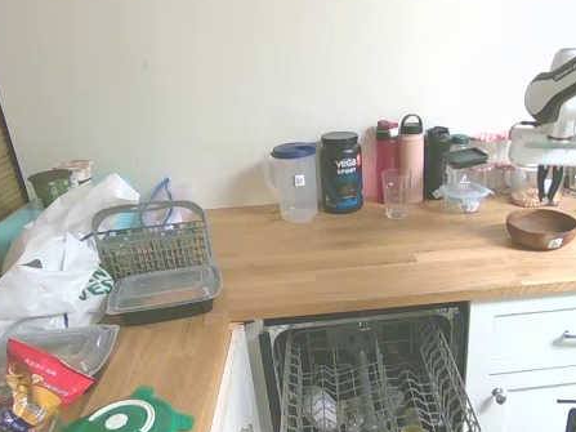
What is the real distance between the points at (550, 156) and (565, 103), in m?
0.222
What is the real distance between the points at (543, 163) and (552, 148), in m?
0.036
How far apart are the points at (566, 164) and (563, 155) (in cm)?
2.3
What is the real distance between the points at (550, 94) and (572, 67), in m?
0.068
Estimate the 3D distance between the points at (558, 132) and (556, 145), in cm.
4.7
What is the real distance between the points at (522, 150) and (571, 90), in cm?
26.0
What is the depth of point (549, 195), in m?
1.210
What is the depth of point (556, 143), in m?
1.148
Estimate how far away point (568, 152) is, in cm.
115.0
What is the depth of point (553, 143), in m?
1.149
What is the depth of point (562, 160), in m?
1.160
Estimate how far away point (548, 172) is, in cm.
118.5
